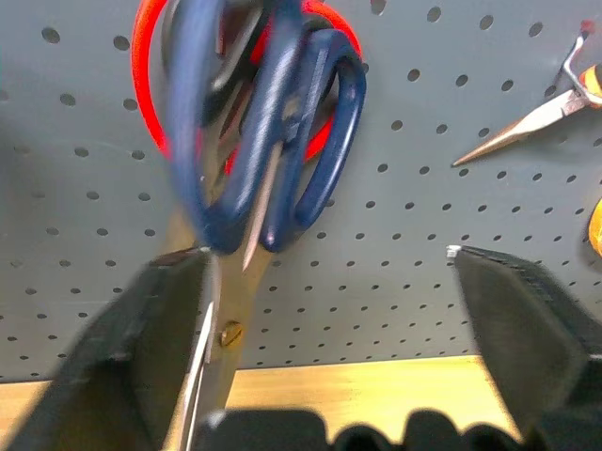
[INFO] the point at 407,201 depth (from camera): 8.5 inches
[INFO] camera depth of the point at 412,185: 8.2 inches
[INFO] camera-nearest of the point at 424,293 and the point at 483,267: the point at 483,267
[INFO] Distance (the point at 434,240, the point at 71,289): 9.0 inches
[INFO] the point at 527,220 depth: 9.3 inches
[INFO] line length the point at 424,293 to the point at 483,267: 7.5 inches
[INFO] sensor-to-point at 71,289 distance: 8.9 inches
